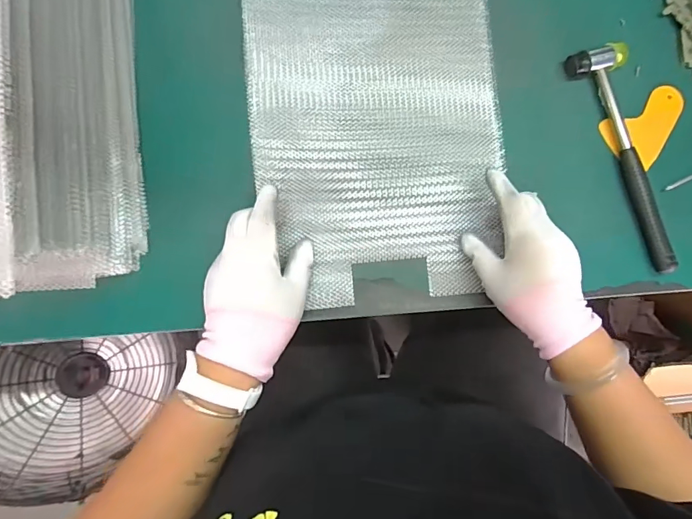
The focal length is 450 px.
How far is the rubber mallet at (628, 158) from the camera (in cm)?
47.7
